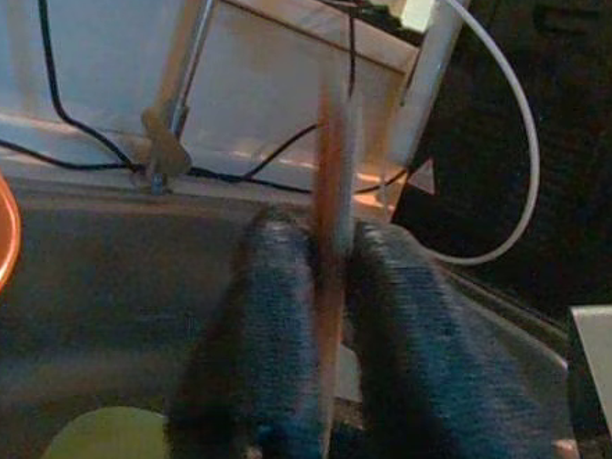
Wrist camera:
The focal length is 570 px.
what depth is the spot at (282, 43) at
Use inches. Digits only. 26.0
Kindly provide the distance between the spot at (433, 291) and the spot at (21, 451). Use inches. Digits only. 17.8
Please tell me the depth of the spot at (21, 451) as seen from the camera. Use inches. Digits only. 16.7
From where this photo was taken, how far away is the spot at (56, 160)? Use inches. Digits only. 20.5
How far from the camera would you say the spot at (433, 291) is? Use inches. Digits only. 2.9
